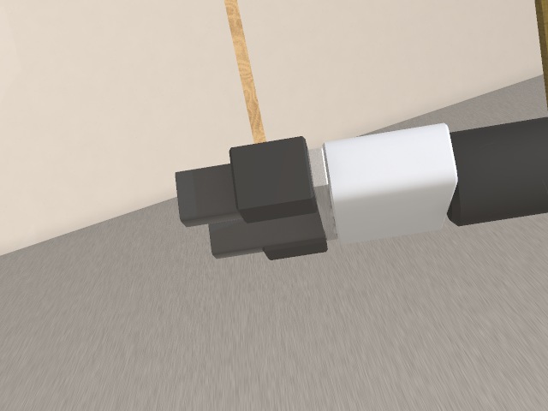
camera to the surface at 38,300 distance pls
(in feet) No need to be exact.
Answer:
Looks like 8 ft.
Determine whether the surface at 199,157 or the surface at 335,187 is closer to the camera.
Answer:
The surface at 335,187 is closer.
The surface at 107,289 vs the surface at 251,237: is the first one farther from the camera? (yes/no)
Answer:
yes
Can you see whether the surface at 41,37 or the surface at 159,277 is farther from the camera?
Answer:
The surface at 41,37 lies farther out.
Could you tell me how far apart the surface at 251,237 and the surface at 38,300 really are in feet? No need to be exact.
Answer:
Straight line: 7 ft.
